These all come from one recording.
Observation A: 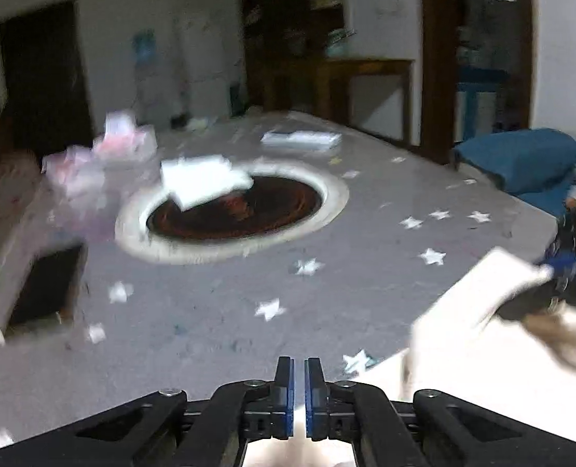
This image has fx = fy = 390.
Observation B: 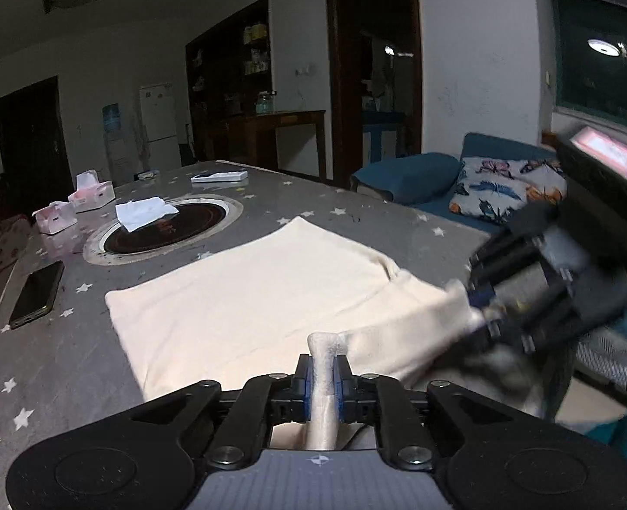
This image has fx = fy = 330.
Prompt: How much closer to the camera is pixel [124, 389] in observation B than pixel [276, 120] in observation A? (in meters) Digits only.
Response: 0.80

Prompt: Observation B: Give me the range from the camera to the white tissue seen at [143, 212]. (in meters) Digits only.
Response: 0.62

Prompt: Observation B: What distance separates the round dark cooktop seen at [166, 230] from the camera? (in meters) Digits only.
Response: 0.53

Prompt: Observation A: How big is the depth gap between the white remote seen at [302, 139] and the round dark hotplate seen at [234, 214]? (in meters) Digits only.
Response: 0.26

